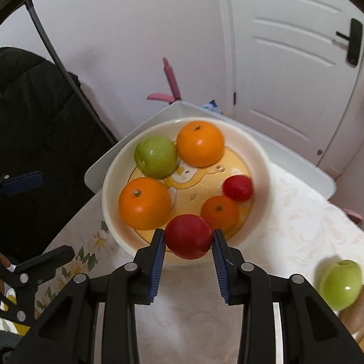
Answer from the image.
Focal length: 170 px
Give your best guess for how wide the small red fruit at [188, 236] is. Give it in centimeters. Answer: 3.3
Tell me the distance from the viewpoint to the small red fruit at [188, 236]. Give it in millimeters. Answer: 108
